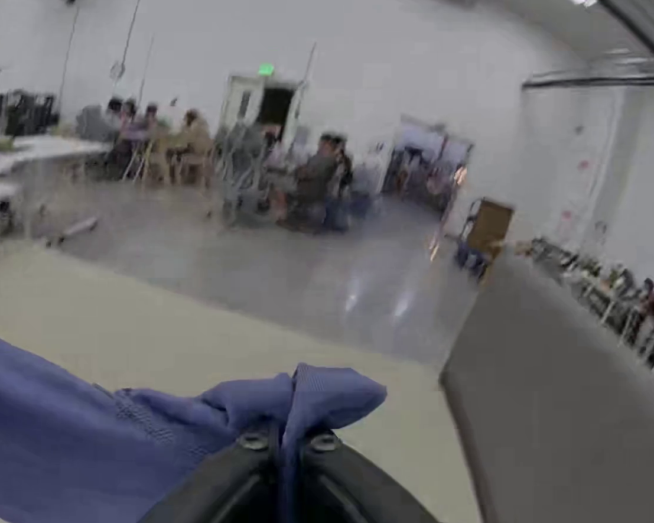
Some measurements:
pixel 373,273 distance from lens (feet)	12.0
pixel 185,52 depth (from camera) (feet)	18.4
distance camera to pixel 426,426 (feet)	3.0
distance pixel 134,213 to pixel 407,281 (feet)	10.3
depth to pixel 407,281 (feet)	12.4
pixel 189,41 distance to camera (feet)	18.1
closest between pixel 520,262 and pixel 134,213	pixel 520,262
